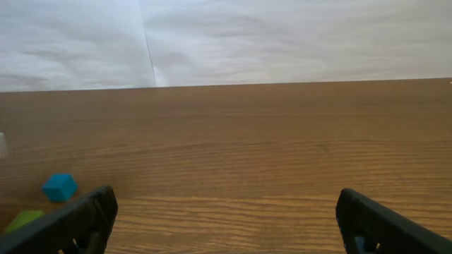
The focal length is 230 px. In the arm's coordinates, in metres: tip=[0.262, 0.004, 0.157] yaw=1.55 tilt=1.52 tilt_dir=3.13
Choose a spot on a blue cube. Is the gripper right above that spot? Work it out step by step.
Blue cube: at (60, 187)
Going straight down, the gripper lands: below the picture
Error right in the picture ~ -0.234 m
Error up in the picture ~ 0.149 m
Picture right, in the arm's axes = (cos(yaw), sin(yaw)) = (cos(1.55), sin(1.55)) = (0.021, 1.000)
Picture up, in the arm's axes = (-sin(yaw), cos(yaw)) = (-1.000, 0.021)
Move = error right * picture right + error up * picture up = -0.234 * (0.021, 1.000) + 0.149 * (-1.000, 0.021) = (-0.154, -0.231) m
Target = tip + move = (0.262, 0.004) + (-0.154, -0.231) = (0.108, -0.227) m
Distance to move = sqrt((-0.154)**2 + (-0.231)**2) = 0.278 m
Lined up (within 0.02 m)? 0.278 >= 0.02, so no
